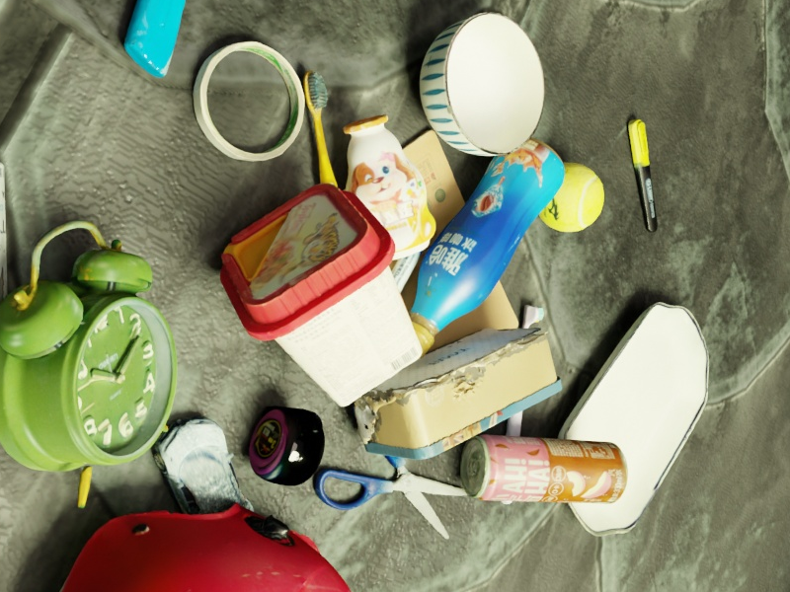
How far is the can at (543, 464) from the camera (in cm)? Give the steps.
Edge pixels: (459, 466), (626, 476)
Physical span ≈ 15.2 cm
Span in pixels = √((626 − 459)² + (476 − 466)²) = 167 px
Focal length ≈ 910 px
Distance = focal length × physical span ÷ span in pixels = 910 × 15.2 ÷ 167 = 82.8 cm
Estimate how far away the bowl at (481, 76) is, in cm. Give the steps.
Edge pixels: (482, 12), (481, 156)
Physical span ≈ 12.2 cm
Span in pixels = √((482 − 481)² + (156 − 12)²) = 144 px
Distance = focal length × physical span ÷ span in pixels = 910 × 12.2 ÷ 144 = 77.1 cm
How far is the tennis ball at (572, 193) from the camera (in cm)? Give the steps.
Edge pixels: (591, 169), (560, 232)
Physical span ≈ 6.6 cm
Span in pixels = √((591 − 560)² + (232 − 169)²) = 70 px
Distance = focal length × physical span ÷ span in pixels = 910 × 6.6 ÷ 70 = 85.8 cm
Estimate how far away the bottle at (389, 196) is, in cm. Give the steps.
Edge pixels: (349, 125), (423, 250)
Physical span ≈ 11.4 cm
Span in pixels = √((423 − 349)² + (250 − 125)²) = 145 px
Distance = focal length × physical span ÷ span in pixels = 910 × 11.4 ÷ 145 = 71.5 cm
